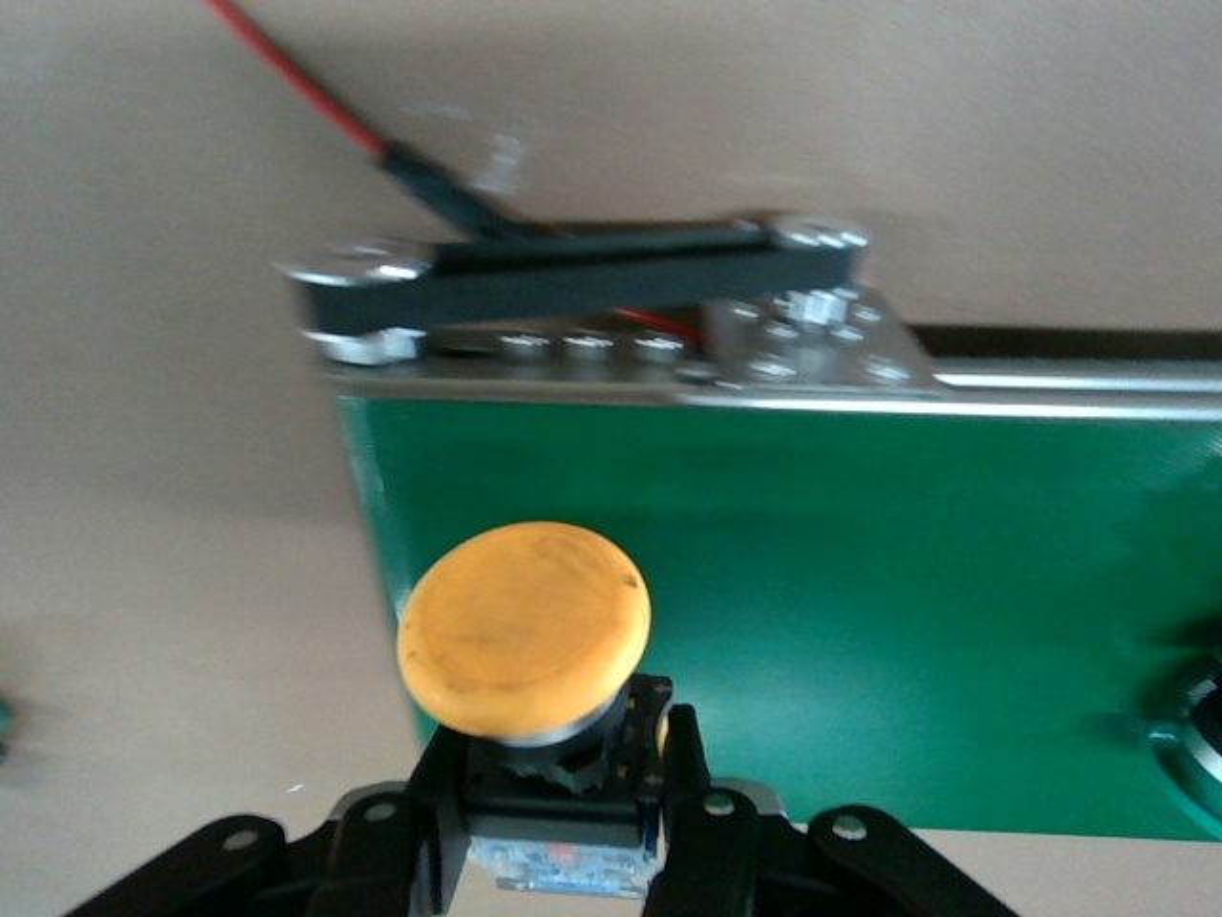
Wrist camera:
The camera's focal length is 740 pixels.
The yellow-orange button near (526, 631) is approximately 1.5 inches in width.
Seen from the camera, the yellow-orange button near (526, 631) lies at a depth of 4.3 inches.
